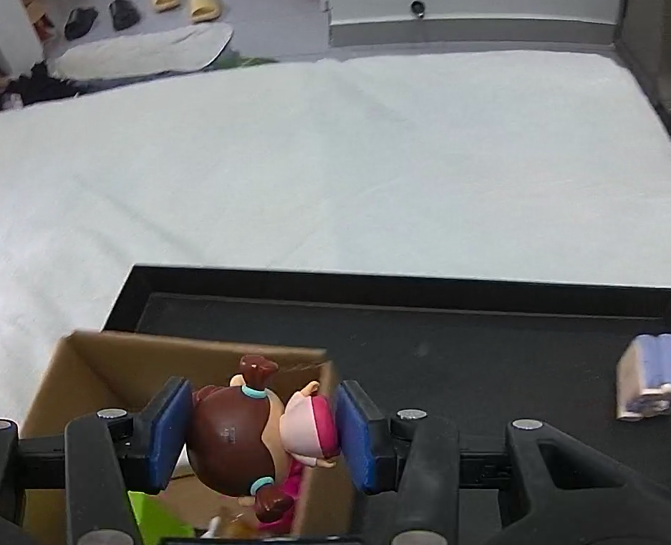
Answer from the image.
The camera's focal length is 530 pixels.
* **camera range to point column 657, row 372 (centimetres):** 28.2
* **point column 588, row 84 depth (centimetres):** 52.5
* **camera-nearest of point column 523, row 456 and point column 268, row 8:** point column 523, row 456
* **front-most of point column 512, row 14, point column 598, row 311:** point column 598, row 311
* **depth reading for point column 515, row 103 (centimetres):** 51.6
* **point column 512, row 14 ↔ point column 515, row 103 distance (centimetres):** 114.2
